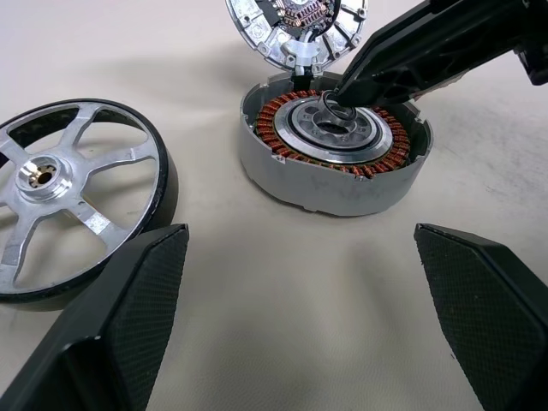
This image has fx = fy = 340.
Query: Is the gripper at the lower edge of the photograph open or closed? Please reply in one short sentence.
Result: The gripper is open.
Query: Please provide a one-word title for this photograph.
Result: Disassembly
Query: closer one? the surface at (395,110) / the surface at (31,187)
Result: The surface at (31,187)
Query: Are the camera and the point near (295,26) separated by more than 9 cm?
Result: Yes
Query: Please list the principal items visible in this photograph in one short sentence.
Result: The photograph shows a spoked silver wheel with a black rim, a grey round housing containing copper windings, a round part with electronics, a black tool or arm, and two black gripper fingers.
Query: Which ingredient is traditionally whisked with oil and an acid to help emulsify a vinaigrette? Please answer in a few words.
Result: Mustard, often Dijon
